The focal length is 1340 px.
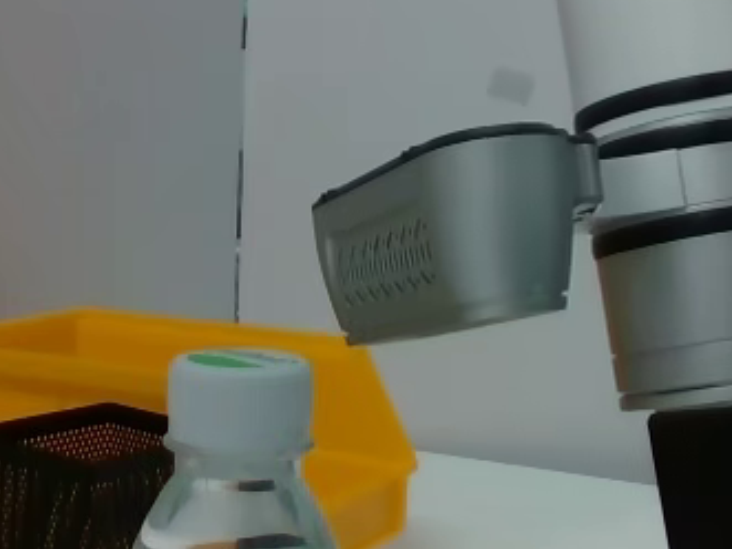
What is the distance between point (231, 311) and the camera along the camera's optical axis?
3.270 feet

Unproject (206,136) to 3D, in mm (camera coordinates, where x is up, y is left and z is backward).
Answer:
(97, 112, -946)

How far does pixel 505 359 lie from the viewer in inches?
37.43

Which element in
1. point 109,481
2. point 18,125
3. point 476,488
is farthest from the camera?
point 476,488

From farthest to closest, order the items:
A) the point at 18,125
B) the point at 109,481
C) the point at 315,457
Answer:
the point at 18,125, the point at 315,457, the point at 109,481

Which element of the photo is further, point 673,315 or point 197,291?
point 197,291

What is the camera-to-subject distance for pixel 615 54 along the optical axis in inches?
14.28

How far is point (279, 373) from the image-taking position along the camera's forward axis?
282mm

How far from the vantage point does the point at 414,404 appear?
3.196 ft

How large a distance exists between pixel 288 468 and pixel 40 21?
55.6cm

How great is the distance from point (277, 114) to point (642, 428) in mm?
341

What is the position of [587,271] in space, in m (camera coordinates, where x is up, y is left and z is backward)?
(0.002, -0.151, -0.929)

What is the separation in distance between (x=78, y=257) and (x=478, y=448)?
322 millimetres

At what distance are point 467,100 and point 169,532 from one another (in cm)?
68.7

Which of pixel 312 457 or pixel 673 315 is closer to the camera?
pixel 673 315

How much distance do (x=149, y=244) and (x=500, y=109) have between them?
0.845 ft

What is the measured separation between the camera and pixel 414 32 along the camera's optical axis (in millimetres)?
945

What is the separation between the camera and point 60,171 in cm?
80.6

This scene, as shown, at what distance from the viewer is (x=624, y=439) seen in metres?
0.93

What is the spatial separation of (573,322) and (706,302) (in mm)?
592

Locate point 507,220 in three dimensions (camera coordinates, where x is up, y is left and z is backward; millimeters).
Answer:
(13, -35, -333)

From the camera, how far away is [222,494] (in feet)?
0.93

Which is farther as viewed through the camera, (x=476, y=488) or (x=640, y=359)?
(x=476, y=488)
